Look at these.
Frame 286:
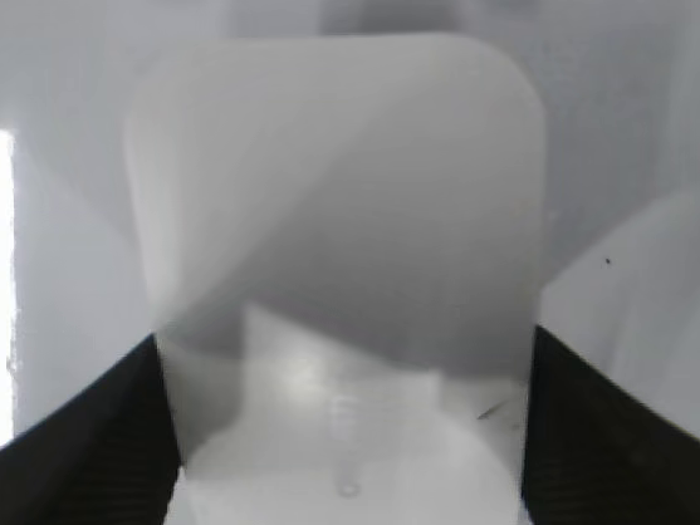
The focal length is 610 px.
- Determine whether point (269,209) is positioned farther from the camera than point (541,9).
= No
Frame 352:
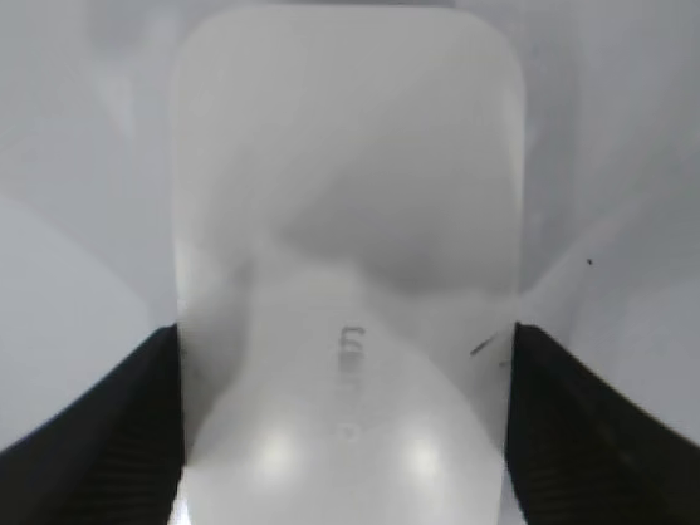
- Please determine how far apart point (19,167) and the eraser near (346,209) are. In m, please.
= 0.076
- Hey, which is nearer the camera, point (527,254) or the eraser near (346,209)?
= eraser near (346,209)
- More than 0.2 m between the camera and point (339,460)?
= No
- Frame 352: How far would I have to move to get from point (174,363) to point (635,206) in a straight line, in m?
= 0.102
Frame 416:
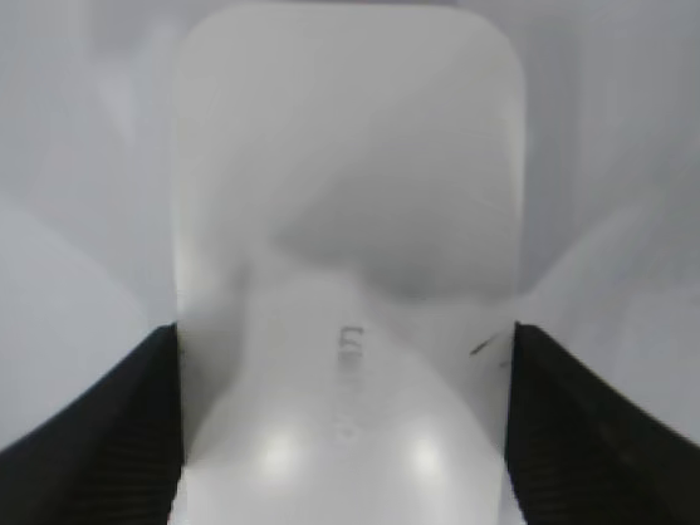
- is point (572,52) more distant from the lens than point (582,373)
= Yes
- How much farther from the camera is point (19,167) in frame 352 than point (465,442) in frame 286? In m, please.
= 0.022
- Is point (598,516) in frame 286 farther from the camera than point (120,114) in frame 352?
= No
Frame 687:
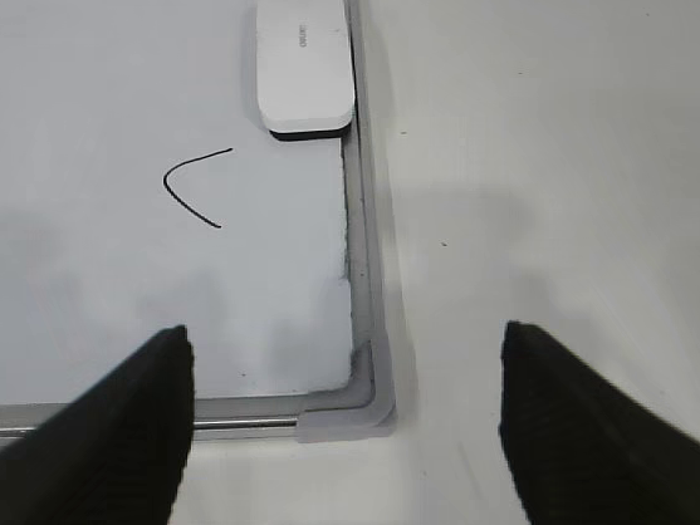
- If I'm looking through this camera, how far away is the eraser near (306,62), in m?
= 0.394
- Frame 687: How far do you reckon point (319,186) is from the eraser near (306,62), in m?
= 0.085
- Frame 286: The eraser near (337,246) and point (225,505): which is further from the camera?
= point (225,505)
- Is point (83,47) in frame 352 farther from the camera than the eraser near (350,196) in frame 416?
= Yes
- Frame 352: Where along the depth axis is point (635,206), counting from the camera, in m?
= 0.136
